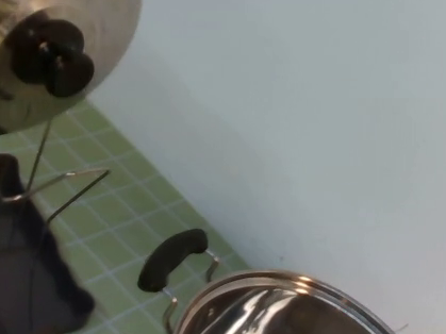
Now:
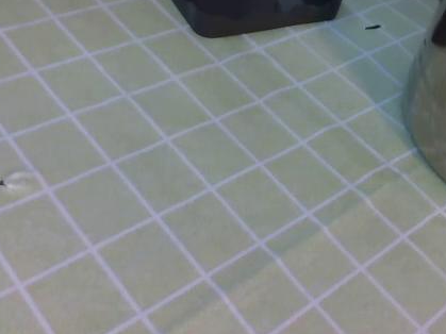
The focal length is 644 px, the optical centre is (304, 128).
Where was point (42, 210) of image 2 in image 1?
out of view
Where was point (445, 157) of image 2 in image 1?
out of view
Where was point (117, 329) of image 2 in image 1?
out of view
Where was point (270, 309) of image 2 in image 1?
out of view
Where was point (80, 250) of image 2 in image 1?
out of view
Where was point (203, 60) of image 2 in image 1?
out of view
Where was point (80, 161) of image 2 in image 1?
out of view
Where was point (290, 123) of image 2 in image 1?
out of view
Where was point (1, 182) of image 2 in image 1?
out of view
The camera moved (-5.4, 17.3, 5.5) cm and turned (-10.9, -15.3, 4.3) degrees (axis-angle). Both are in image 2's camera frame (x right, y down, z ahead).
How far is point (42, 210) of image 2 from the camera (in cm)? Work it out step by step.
In image 1: out of view, so can't triangulate
Estimated depth ≈ 37.3 cm
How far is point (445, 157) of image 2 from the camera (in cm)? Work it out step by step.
In image 1: out of view, so can't triangulate
Estimated depth ≈ 45.9 cm
